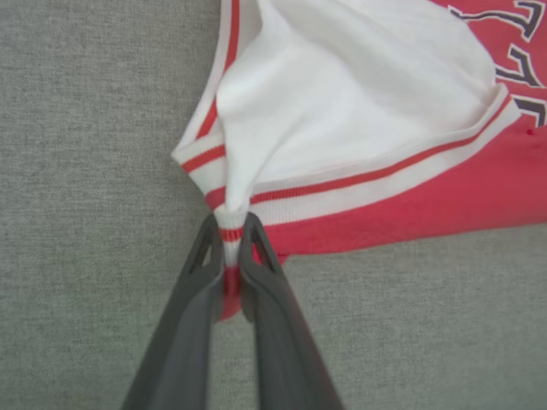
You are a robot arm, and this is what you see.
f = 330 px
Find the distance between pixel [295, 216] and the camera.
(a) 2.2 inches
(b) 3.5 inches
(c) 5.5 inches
c
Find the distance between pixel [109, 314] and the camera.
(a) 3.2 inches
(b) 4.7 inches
b
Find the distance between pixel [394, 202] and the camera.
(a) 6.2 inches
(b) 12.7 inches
a
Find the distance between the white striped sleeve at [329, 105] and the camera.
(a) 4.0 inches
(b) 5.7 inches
b
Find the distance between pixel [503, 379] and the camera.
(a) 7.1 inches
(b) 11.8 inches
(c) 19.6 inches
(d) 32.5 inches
a
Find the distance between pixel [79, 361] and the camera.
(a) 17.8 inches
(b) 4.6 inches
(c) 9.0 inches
b
